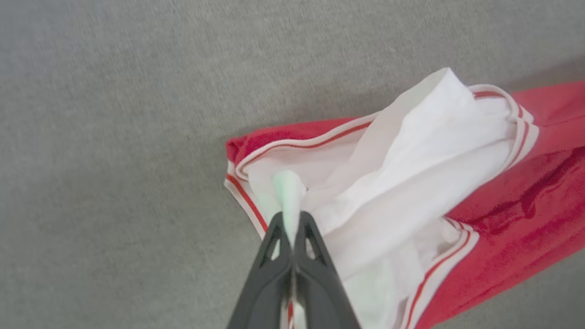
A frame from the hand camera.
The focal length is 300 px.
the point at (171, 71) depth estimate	24 cm
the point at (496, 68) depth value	26 cm
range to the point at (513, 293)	23 cm
